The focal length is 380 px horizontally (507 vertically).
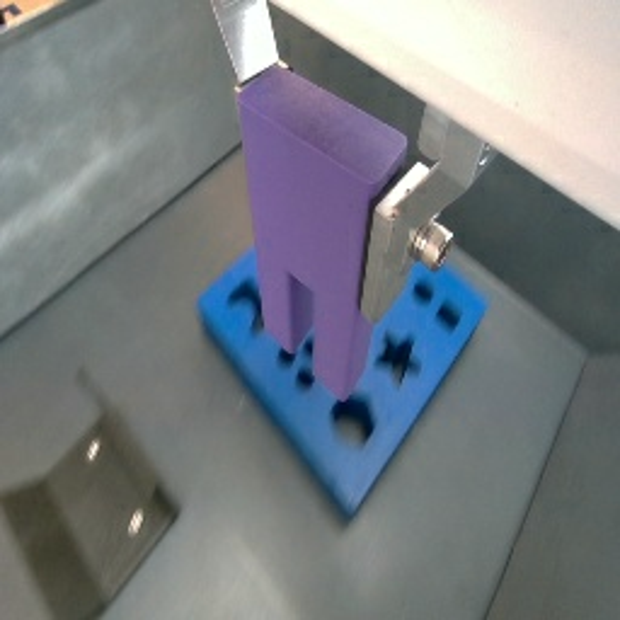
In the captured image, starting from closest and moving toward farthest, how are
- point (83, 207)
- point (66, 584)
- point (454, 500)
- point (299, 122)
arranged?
point (299, 122) → point (66, 584) → point (454, 500) → point (83, 207)

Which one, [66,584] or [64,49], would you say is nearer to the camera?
[66,584]

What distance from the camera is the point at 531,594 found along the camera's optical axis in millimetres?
317

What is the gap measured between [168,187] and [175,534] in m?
0.346

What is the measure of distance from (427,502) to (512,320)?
8.21 inches

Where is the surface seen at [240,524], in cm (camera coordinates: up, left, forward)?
(-15.5, 6.0, 36.2)

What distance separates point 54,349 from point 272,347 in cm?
26.5

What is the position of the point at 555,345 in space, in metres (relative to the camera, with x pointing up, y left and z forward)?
(-0.032, -0.302, 0.447)

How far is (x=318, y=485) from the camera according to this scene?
1.238ft

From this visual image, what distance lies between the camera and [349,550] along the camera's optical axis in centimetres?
35.3

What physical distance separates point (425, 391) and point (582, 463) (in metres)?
0.160

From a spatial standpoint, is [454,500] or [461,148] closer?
[461,148]

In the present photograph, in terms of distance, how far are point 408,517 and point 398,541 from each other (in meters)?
0.020

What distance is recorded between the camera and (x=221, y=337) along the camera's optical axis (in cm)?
39.3

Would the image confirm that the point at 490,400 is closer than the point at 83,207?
Yes

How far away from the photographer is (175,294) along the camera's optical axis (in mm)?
473

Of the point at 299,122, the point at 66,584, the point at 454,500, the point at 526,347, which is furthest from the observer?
the point at 526,347

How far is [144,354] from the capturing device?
1.435ft

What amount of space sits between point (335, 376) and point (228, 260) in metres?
0.344

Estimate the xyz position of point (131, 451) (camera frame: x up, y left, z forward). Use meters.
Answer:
(-0.094, 0.151, 0.332)

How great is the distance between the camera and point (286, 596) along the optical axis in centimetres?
33.7

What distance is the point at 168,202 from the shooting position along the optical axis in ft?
1.756

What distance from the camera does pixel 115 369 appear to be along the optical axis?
0.429 m
